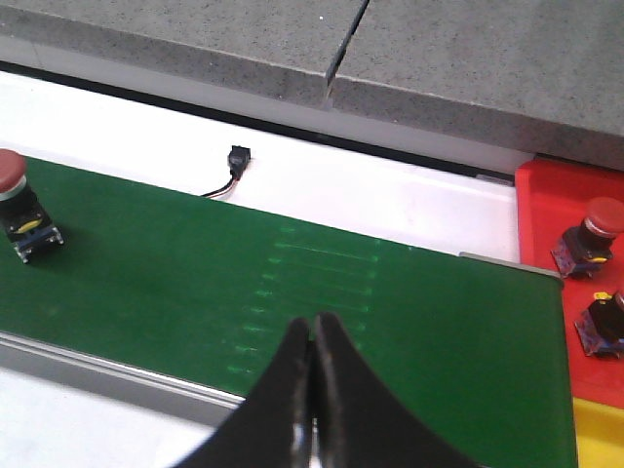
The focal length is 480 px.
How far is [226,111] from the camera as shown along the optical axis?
1.843 feet

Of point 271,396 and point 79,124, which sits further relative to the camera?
point 79,124

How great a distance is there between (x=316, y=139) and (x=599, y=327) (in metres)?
0.33

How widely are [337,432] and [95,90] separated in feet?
2.02

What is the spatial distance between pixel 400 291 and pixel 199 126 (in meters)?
0.33

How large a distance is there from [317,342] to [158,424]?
0.969 feet

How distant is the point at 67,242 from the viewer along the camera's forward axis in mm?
357

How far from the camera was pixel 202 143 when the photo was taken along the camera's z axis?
0.54m

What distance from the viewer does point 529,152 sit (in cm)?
48.6

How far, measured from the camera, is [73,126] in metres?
0.54

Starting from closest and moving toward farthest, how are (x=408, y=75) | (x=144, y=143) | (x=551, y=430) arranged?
1. (x=551, y=430)
2. (x=408, y=75)
3. (x=144, y=143)

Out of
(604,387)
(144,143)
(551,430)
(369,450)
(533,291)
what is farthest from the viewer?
(144,143)

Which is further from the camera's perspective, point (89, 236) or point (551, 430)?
point (89, 236)

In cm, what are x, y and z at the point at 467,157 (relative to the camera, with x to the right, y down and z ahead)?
(17.1, -7.1, 52.1)

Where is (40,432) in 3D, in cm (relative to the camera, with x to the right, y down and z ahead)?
(-18.7, 14.6, 33.7)

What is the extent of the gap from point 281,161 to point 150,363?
0.927 feet

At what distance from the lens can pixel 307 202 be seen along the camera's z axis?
1.612ft

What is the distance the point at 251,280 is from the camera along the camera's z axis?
1.134 feet

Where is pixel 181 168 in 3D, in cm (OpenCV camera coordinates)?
(-13.5, -5.8, 51.1)

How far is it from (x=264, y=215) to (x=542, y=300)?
21.6 centimetres

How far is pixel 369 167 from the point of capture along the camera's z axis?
20.85 inches

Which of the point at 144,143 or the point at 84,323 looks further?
the point at 144,143

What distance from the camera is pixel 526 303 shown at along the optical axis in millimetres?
346
